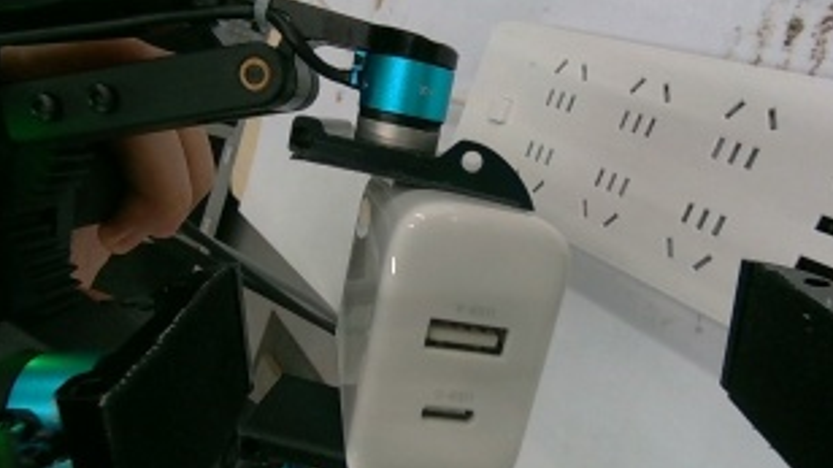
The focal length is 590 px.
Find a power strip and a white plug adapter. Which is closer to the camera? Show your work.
Power strip: pixel (696, 160), depth ≈ 21.7 cm
White plug adapter: pixel (458, 263), depth ≈ 6.9 cm
Depths: 6.9 < 21.7
Closer to the camera: white plug adapter
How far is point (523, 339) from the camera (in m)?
0.072
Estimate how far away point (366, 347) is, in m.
0.071
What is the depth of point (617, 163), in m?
0.241
